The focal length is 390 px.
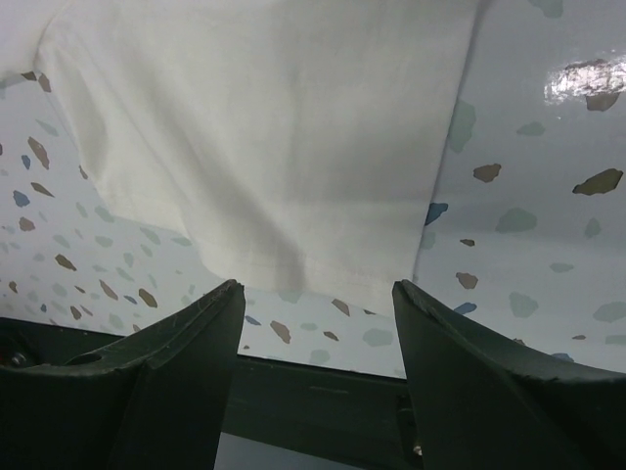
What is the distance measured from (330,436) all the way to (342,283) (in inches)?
6.35

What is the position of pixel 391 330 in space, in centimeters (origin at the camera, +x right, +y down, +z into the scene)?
(4.0, 5.0, 21.6)

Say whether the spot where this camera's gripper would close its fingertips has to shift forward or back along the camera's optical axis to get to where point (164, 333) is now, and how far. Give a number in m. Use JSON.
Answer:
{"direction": "back", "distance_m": 0.059}

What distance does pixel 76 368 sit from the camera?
0.200 ft

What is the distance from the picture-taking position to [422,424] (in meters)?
0.109

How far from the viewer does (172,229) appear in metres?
0.232

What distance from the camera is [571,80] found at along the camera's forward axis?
12.2 centimetres

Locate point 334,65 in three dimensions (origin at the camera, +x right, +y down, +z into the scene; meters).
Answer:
(0.005, -0.066, 0.145)

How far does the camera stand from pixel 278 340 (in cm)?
26.0

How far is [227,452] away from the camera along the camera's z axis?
391mm

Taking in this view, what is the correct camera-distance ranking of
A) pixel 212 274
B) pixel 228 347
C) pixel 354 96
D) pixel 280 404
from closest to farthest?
pixel 228 347
pixel 354 96
pixel 212 274
pixel 280 404

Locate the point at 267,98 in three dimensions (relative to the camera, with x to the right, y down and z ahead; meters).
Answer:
(-0.023, -0.060, 0.162)

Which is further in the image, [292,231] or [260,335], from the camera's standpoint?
[260,335]

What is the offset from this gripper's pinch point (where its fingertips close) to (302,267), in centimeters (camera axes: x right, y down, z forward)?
(-0.9, -0.3, 6.2)

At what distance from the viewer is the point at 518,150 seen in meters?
0.140

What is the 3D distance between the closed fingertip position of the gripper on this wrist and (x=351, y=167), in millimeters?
55

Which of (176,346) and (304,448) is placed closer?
(176,346)

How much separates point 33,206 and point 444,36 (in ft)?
0.939

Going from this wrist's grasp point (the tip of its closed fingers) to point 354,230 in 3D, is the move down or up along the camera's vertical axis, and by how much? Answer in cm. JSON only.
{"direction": "up", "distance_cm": 2.3}

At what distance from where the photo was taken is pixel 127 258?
0.870ft

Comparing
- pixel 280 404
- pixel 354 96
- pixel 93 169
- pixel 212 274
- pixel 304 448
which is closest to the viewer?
pixel 354 96

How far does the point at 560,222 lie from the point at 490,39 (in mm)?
75

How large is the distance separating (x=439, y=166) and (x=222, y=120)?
98 mm

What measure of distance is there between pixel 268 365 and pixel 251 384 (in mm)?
34

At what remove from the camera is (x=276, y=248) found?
0.210 meters

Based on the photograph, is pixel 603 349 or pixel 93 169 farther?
pixel 93 169
